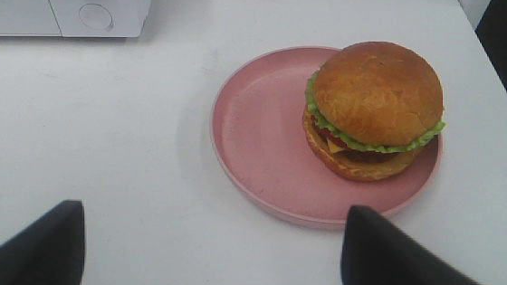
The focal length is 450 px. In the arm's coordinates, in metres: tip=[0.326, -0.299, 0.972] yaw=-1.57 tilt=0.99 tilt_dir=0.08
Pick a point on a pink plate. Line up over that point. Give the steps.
Pink plate: pixel (262, 135)
Where the gripper would land: below the picture
Gap right in the picture ≈ 0.019 m
Gap up in the picture ≈ 0.192 m
Picture right, in the arm's axes = (cos(yaw), sin(yaw)) = (cos(-1.57), sin(-1.57)) = (0.001, -1.000)
Picture up, in the arm's axes = (-sin(yaw), cos(yaw)) = (1.000, 0.001)
Move = gap right * picture right + gap up * picture up = 0.019 * (0.001, -1.000) + 0.192 * (1.000, 0.001) = (0.192, -0.019) m
Target = tip + move = (0.326, -0.299) + (0.192, -0.019) = (0.518, -0.318) m
Distance to move = sqrt(0.192^2 + (-0.019)^2) = 0.193 m
Already lined up (within 0.02 m)? 0.193 >= 0.02, so no
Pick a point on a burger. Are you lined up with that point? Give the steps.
Burger: pixel (374, 109)
Where the gripper would land: below the picture
Gap right in the picture ≈ 0.102 m
Gap up in the picture ≈ 0.157 m
Picture right, in the arm's axes = (cos(yaw), sin(yaw)) = (cos(-1.57), sin(-1.57)) = (0.001, -1.000)
Picture up, in the arm's axes = (-sin(yaw), cos(yaw)) = (1.000, 0.001)
Move = gap right * picture right + gap up * picture up = 0.102 * (0.001, -1.000) + 0.157 * (1.000, 0.001) = (0.157, -0.102) m
Target = tip + move = (0.326, -0.299) + (0.157, -0.102) = (0.483, -0.401) m
Distance to move = sqrt(0.157^2 + (-0.102)^2) = 0.187 m
Lined up (within 0.02 m)? 0.187 >= 0.02, so no
